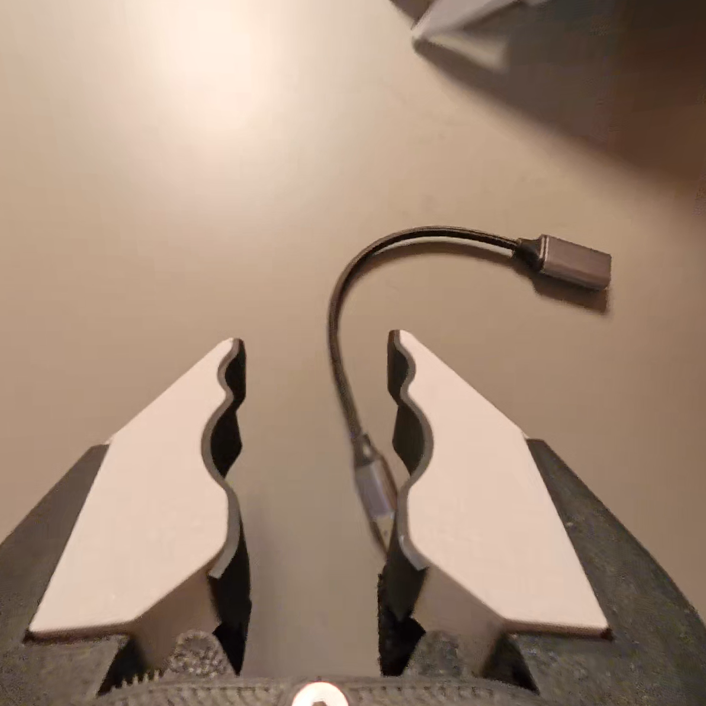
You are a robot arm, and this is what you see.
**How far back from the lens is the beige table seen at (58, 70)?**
approximately 20.8 centimetres

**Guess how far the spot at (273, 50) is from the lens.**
approximately 22.9 centimetres

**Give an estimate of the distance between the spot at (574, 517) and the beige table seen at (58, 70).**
approximately 25.5 centimetres

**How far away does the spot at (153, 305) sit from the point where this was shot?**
approximately 19.0 centimetres

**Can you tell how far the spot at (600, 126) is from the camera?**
approximately 24.9 centimetres

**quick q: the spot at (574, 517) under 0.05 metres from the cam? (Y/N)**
N

